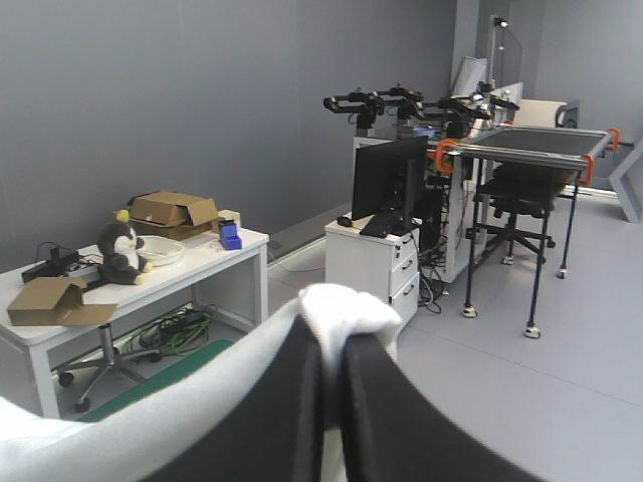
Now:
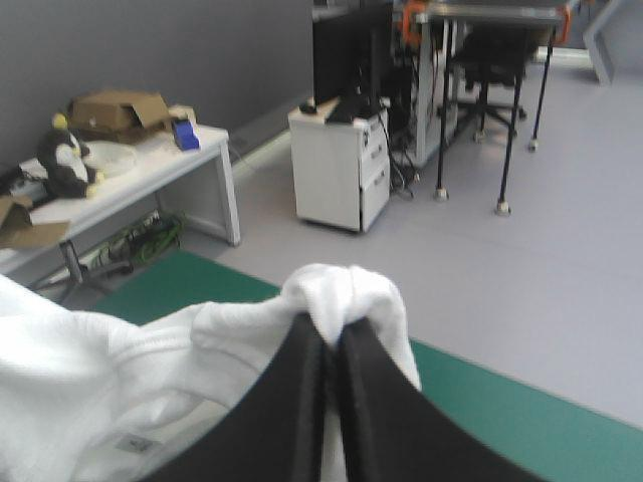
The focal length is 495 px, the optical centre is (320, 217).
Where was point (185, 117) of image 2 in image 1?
[231, 220]
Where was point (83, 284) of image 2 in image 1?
[114, 367]
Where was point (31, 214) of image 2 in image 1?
[84, 295]
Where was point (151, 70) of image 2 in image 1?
[205, 175]
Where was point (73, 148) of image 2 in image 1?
[131, 239]
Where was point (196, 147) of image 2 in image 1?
[238, 246]
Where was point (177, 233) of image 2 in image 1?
[207, 325]
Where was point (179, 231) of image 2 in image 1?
[209, 324]
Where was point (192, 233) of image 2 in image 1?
[221, 327]
